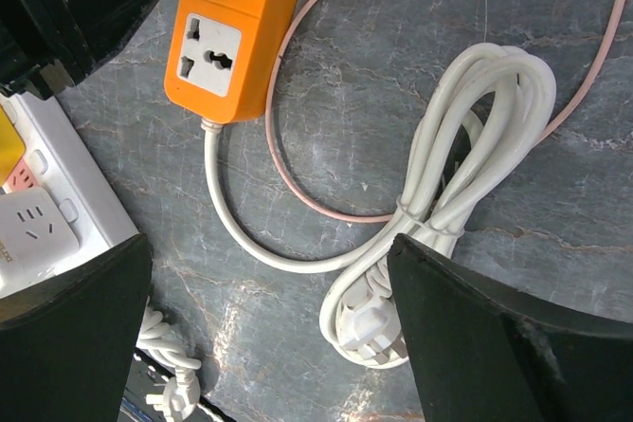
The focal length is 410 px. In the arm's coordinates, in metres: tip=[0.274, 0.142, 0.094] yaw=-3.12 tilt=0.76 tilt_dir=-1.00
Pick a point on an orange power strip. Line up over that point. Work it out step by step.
Orange power strip: pixel (232, 23)
Spot straight below the gripper: (341, 188)
Gap right in the image ≈ -0.047 m
Gap up in the image ≈ 0.084 m
Image right, in the arm's axes = (cos(yaw), sin(yaw)) = (cos(-3.12), sin(-3.12)) = (-1.000, -0.022)
Image up, in the arm's axes = (-sin(yaw), cos(yaw)) = (0.022, -1.000)
Move = gap right · image right + gap up · image up = -0.047 · (-1.000, -0.022) + 0.084 · (0.022, -1.000) = (0.049, -0.083) m
Target = tip + move = (0.274, 0.142) + (0.049, -0.083) = (0.323, 0.059) m
Length of the move = √(0.049² + (-0.083)²) = 0.096 m
Lined up before moving (within 0.02 m)? 0.096 ≥ 0.02, so no
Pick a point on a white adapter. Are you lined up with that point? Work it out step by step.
White adapter: pixel (6, 241)
Spot straight below the gripper: (341, 188)
Gap right in the image ≈ -0.192 m
Gap up in the image ≈ -0.040 m
Image right, in the arm's axes = (cos(yaw), sin(yaw)) = (cos(-3.12), sin(-3.12)) = (-1.000, -0.022)
Image up, in the arm's axes = (-sin(yaw), cos(yaw)) = (0.022, -1.000)
Move = gap right · image right + gap up · image up = -0.192 · (-1.000, -0.022) + (-0.040) · (0.022, -1.000) = (0.191, 0.044) m
Target = tip + move = (0.274, 0.142) + (0.191, 0.044) = (0.465, 0.186) m
Length of the move = √(0.191² + 0.044²) = 0.196 m
Lined up (within 0.02 m)? 0.196 ≥ 0.02, so no
